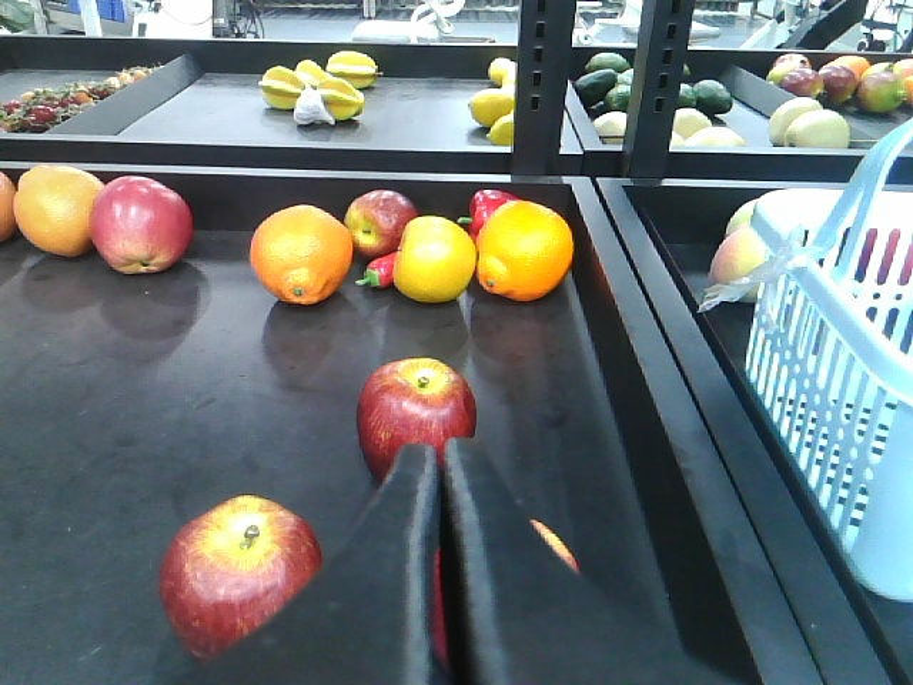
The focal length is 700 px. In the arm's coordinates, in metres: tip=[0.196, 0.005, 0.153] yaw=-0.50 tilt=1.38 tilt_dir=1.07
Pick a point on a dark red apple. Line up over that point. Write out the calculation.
Dark red apple: at (414, 400)
Going straight down, the gripper lands at: (438, 489)
Gap right in the picture ≈ -0.004 m
Gap up in the picture ≈ 0.244 m
Picture right, in the arm's axes = (cos(yaw), sin(yaw)) = (cos(-0.50), sin(-0.50)) = (0.878, -0.479)
Picture up, in the arm's axes = (-sin(yaw), cos(yaw)) = (0.479, 0.878)
Move = gap right · picture right + gap up · picture up = -0.004 · (0.878, -0.479) + 0.244 · (0.479, 0.878) = (0.113, 0.216) m
New position = tip + move = (0.196, 0.005) + (0.113, 0.216) = (0.309, 0.221) m
Distance to move = √(0.113² + 0.216²) = 0.244 m
Lined up before the move (within 0.02 m)? 0.244 ≥ 0.02, so no
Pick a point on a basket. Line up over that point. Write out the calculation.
Basket: at (829, 364)
Going straight down, the gripper lands at: (438, 489)
Gap right in the picture ≈ 0.239 m
Gap up in the picture ≈ 0.245 m
Picture right, in the arm's axes = (cos(yaw), sin(yaw)) = (cos(-0.50), sin(-0.50)) = (0.878, -0.479)
Picture up, in the arm's axes = (-sin(yaw), cos(yaw)) = (0.479, 0.878)
Move = gap right · picture right + gap up · picture up = 0.239 · (0.878, -0.479) + 0.245 · (0.479, 0.878) = (0.327, 0.101) m
New position = tip + move = (0.196, 0.005) + (0.327, 0.101) = (0.523, 0.106) m
Distance to move = √(0.327² + 0.101²) = 0.342 m
Lined up before the move (within 0.02 m)? 0.342 ≥ 0.02, so no
